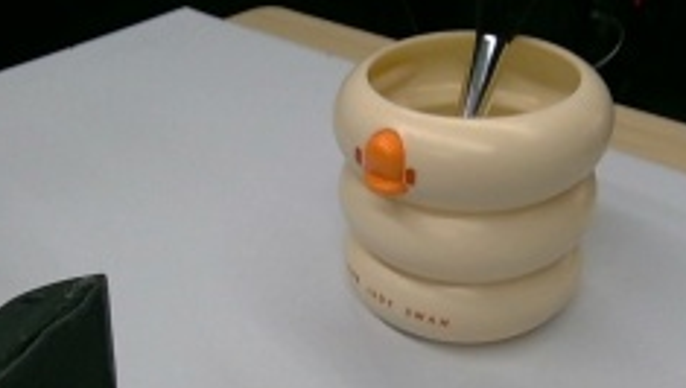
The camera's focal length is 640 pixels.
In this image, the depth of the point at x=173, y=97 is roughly 47.3 cm.
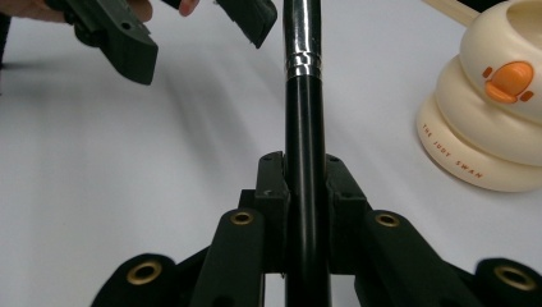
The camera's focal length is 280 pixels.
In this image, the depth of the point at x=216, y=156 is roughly 22.5 cm.
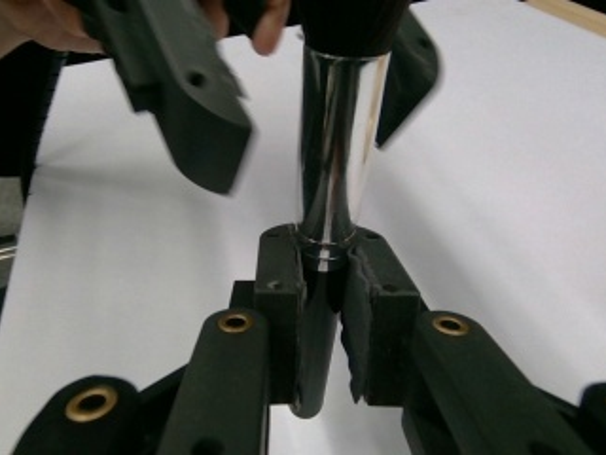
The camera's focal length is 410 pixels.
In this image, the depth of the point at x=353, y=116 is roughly 7.1 cm.
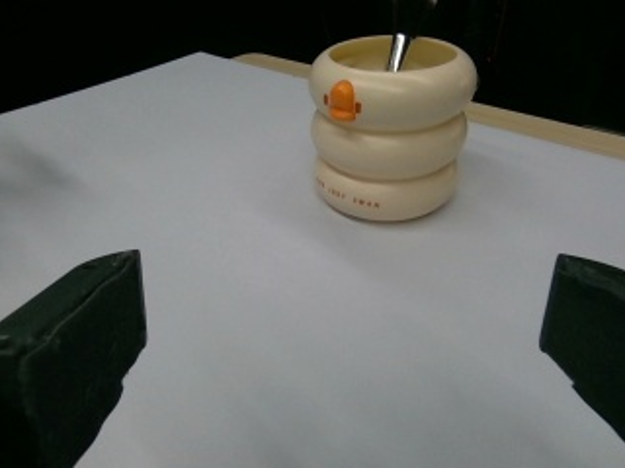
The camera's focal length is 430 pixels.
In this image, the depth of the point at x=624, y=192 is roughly 30.2 cm.
